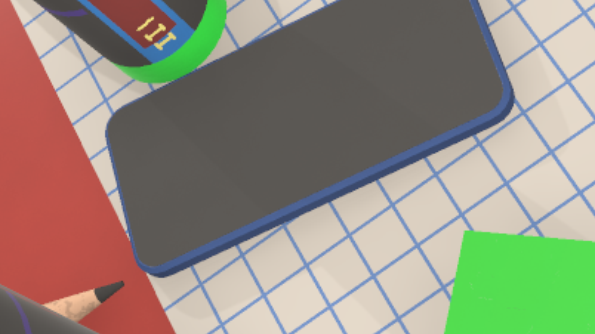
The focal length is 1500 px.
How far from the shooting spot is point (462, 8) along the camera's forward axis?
0.508 metres

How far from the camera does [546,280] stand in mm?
436

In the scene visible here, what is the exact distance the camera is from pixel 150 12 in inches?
20.54

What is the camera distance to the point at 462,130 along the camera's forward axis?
492 mm

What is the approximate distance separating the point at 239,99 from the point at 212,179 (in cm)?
3.1

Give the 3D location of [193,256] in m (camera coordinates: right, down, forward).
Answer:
(-0.036, 0.031, 0.518)

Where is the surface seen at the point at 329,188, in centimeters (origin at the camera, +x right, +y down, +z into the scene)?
(1.1, 0.7, 50.4)

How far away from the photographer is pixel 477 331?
1.442 feet

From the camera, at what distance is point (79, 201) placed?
558 mm

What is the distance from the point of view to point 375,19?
0.521m

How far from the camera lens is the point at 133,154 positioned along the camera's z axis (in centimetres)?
54.3

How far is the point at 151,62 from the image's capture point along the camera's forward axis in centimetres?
54.5

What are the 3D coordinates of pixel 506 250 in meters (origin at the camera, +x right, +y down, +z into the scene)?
(0.062, 0.025, 0.445)
